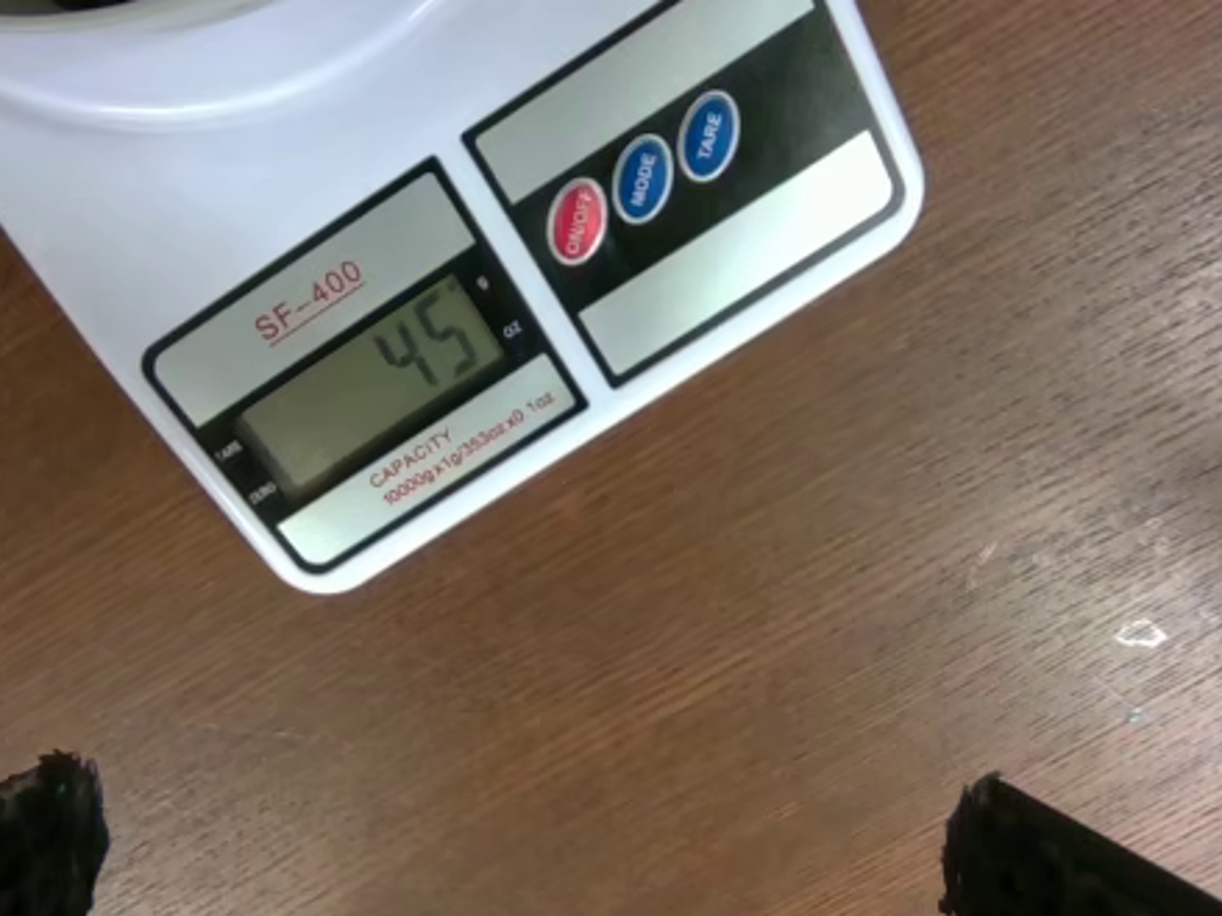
[request] Would the robot find the display narrow enough for its fingers, which open to 3 centimeters? Write 1 for yes and 0 for no.
[reply] 1
[request] In camera terms, the target is the scale seen at x=402, y=224: what left/right, up/down and forward/back move should the display seen at x=418, y=352 make to get there? I need it in cm.
[reply] 0.2 to the left / 2.2 up / 0.9 back
